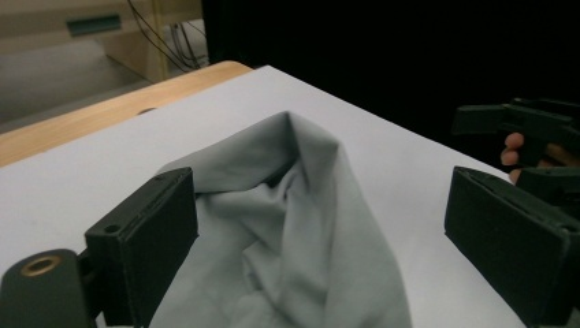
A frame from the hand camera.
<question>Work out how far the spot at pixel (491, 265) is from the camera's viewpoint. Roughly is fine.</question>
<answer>8 centimeters</answer>
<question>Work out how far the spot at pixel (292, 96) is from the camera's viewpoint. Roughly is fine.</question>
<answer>52 centimeters</answer>
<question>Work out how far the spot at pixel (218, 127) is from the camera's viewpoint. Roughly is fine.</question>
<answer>42 centimeters</answer>
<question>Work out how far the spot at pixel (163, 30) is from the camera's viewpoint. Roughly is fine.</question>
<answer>158 centimeters</answer>
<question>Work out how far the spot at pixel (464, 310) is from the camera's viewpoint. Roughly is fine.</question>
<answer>26 centimeters</answer>
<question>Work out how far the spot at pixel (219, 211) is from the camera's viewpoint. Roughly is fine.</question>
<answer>29 centimeters</answer>
